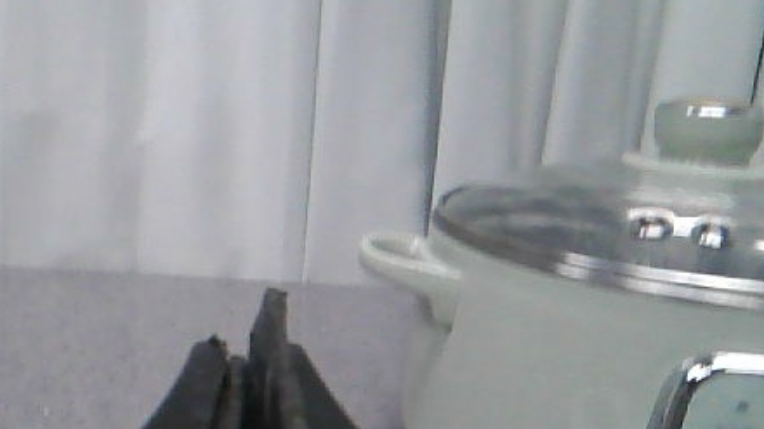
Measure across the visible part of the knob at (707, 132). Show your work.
Real size ≈ 2.9 cm
Edges: (704, 164), (712, 100)
Apparent size = √((712 - 704)² + (164 - 100)²) = 64 px
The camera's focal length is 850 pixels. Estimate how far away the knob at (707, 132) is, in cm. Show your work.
Depth = focal length × real size / apparent size = 850 × 2.9 / 64 = 38.5 cm
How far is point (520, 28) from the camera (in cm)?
76.7
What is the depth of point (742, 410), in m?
0.29
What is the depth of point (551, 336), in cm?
33.2
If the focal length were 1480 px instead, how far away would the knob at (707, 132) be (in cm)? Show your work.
Depth = focal length × real size / apparent size = 1480 × 2.9 / 64 = 67.1 cm
